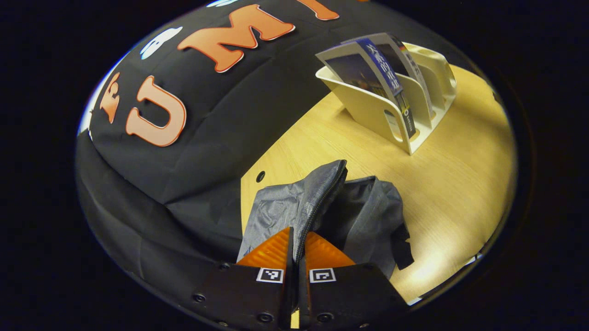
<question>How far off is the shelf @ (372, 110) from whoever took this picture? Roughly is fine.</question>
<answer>Around 0.24 m.</answer>
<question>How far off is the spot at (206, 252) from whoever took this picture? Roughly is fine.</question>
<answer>Around 0.66 m.</answer>
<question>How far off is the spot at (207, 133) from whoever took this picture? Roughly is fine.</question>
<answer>Around 0.56 m.</answer>
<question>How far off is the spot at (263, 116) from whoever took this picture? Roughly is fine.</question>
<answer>Around 0.60 m.</answer>
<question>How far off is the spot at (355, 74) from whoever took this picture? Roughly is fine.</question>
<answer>Around 0.21 m.</answer>
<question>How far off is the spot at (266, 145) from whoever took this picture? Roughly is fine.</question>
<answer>Around 0.71 m.</answer>
